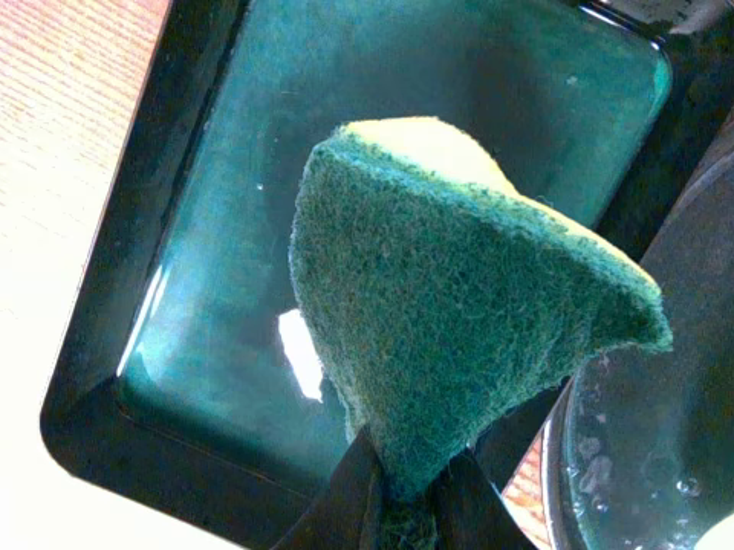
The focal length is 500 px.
The distance from the camera to pixel (x=523, y=165) is 21 centimetres.
In the real scene, pixel (x=6, y=434) and pixel (x=523, y=165) are separated by 29 centimetres, point to point.
The camera is separated from pixel (x=254, y=61) by 21 centimetres.
